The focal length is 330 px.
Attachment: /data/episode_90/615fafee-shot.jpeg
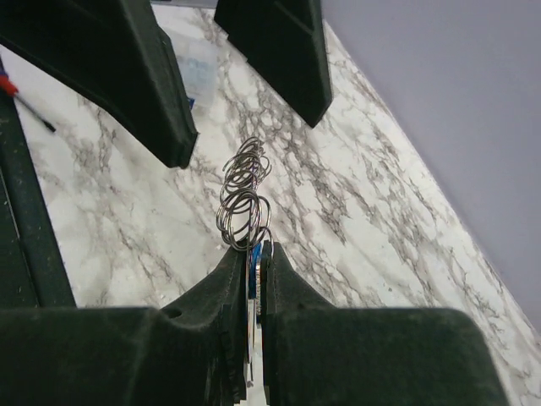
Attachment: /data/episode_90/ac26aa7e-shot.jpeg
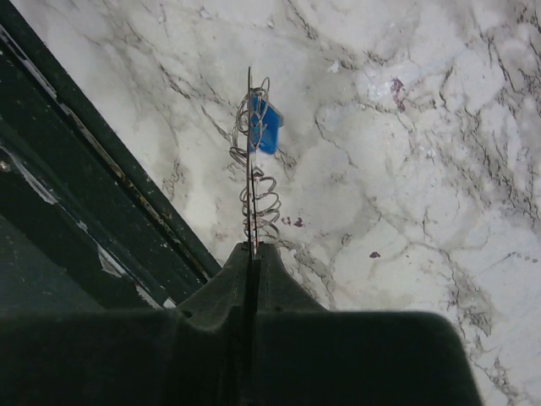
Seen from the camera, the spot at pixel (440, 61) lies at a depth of 22.4 cm.
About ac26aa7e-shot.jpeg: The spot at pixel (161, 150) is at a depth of 27.3 cm.
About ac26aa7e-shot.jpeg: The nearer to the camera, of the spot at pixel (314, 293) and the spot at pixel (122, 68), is the spot at pixel (122, 68).
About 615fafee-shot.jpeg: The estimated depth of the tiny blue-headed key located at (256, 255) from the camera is 12.5 cm.
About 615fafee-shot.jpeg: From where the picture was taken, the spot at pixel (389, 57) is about 76.3 cm away.
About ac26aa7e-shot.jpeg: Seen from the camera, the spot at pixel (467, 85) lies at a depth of 23.0 cm.
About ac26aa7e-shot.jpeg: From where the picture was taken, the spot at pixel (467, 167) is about 26.1 cm away.
